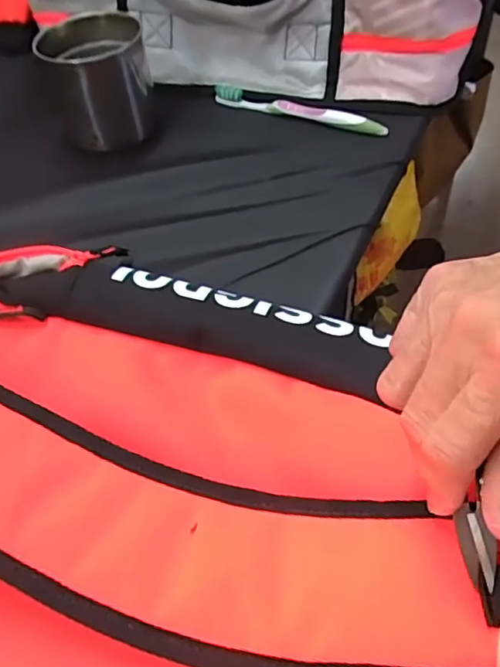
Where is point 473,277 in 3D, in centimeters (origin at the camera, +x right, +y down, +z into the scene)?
(9.3, -2.3, 23.1)

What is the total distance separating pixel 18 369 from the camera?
1.160ft

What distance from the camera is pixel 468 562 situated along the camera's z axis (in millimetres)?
230

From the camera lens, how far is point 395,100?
55.7 cm

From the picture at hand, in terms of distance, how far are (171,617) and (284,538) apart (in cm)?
6.0

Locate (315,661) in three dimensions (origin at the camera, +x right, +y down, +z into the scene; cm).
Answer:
(2.7, 13.4, 22.1)

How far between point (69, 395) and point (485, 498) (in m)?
0.242

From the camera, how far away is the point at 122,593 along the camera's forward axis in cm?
23.9

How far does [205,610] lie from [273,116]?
47.9 cm

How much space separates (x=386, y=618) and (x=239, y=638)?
0.203ft

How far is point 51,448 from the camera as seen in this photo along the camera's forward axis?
0.902 feet

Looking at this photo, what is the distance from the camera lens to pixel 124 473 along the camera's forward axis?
0.271 metres

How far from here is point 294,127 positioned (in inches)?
21.71

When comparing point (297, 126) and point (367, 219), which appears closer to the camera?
point (367, 219)

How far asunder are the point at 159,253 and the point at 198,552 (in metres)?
0.264

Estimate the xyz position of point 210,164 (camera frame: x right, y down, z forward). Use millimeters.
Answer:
(-37, -159, 522)

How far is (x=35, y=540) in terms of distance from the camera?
0.249 meters

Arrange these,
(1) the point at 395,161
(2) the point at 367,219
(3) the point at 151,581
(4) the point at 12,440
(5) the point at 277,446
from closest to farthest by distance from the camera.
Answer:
(3) the point at 151,581, (4) the point at 12,440, (5) the point at 277,446, (2) the point at 367,219, (1) the point at 395,161

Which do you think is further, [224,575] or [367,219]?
[367,219]

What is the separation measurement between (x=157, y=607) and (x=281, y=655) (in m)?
0.057

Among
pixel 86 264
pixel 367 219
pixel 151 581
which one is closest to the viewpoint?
pixel 151 581

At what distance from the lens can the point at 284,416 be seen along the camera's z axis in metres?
0.323
